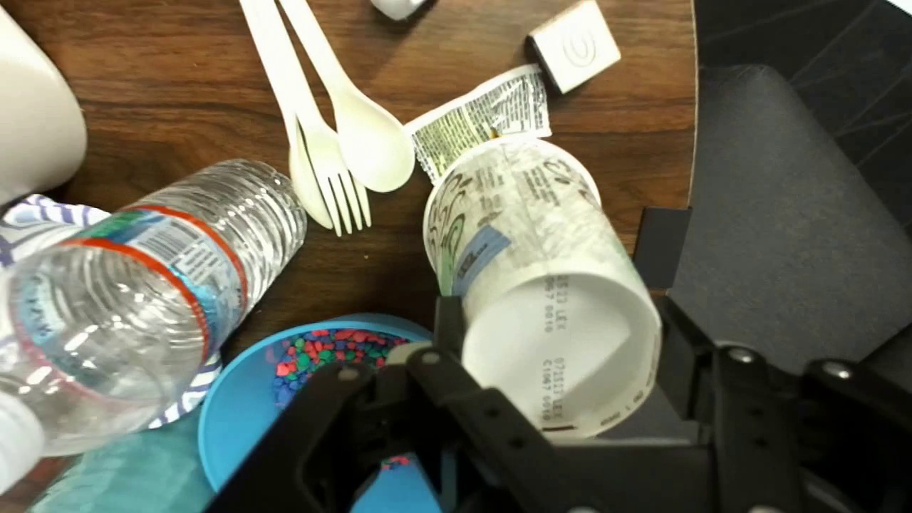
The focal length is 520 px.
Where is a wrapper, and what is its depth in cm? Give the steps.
Pixel: (484, 113)
Edge pixels: (415, 150), (546, 96)
Apparent span = sqrt((546 - 415)**2 + (150 - 96)**2) = 142 px
True span ~ 7.8 cm
Distance from the camera = focal length * true span / apparent span = 520 * 7.8 / 142 = 28.6 cm
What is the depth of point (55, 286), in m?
0.150
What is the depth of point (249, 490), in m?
0.083
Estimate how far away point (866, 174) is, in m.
1.377
